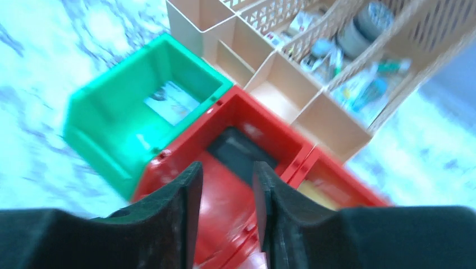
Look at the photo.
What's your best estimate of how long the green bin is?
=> The overall length of the green bin works out to 18.2 cm.
